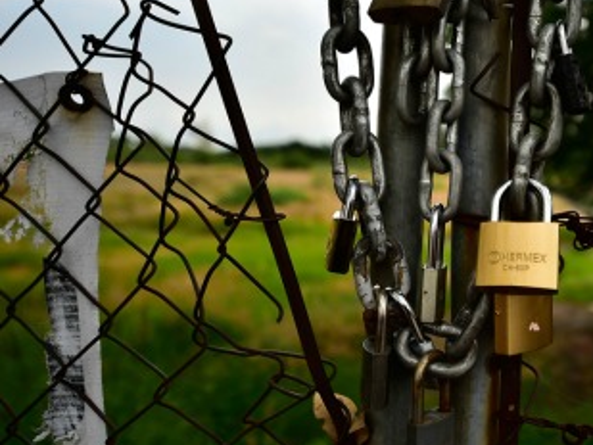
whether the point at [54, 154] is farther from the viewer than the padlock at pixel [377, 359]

Yes.

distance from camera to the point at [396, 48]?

93.4 centimetres.

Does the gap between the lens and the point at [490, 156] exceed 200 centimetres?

No.

